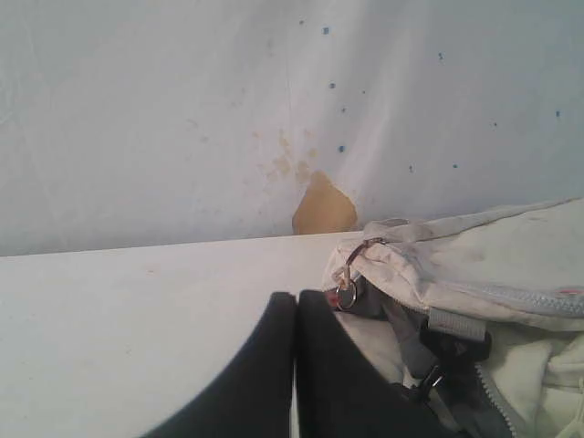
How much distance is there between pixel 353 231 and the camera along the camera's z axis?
0.764 meters

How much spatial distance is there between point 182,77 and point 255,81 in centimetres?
11.2

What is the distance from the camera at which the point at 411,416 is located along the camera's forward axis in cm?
6.6

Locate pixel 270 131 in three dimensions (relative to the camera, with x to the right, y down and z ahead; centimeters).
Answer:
(-3.2, -10.7, 71.4)

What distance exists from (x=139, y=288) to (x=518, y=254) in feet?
1.523

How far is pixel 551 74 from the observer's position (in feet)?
2.177

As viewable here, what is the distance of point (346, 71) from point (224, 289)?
0.364 m

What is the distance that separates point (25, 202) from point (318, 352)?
0.835m

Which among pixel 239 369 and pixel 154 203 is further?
pixel 154 203

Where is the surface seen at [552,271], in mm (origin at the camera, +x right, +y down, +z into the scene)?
(212, 58, 367)

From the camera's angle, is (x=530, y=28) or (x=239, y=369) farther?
(x=530, y=28)

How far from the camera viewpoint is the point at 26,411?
1.340ft

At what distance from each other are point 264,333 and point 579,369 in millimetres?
267

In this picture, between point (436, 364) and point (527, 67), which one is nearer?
point (436, 364)

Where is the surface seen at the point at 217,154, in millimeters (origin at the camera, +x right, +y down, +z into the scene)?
(-120, -73, 733)

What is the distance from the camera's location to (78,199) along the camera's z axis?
2.538 ft

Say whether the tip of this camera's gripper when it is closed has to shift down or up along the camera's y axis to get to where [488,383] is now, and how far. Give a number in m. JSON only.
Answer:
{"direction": "down", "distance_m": 0.089}

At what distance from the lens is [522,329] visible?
30.4 centimetres

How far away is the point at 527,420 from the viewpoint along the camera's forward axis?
0.272 meters

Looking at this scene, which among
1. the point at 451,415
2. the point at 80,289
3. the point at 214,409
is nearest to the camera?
the point at 214,409

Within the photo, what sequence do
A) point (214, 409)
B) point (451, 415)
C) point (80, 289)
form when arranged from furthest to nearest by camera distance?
point (80, 289) > point (451, 415) > point (214, 409)

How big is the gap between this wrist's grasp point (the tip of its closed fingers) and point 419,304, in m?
0.235

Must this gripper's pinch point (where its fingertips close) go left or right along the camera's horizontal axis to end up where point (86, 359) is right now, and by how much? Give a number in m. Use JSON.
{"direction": "left", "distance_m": 0.216}

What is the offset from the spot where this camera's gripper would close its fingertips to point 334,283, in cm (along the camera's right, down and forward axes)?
(4.5, 5.8, 35.9)

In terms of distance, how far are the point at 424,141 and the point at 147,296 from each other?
46.8 cm

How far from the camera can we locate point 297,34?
65.9 centimetres

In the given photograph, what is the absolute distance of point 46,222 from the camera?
79.3 centimetres
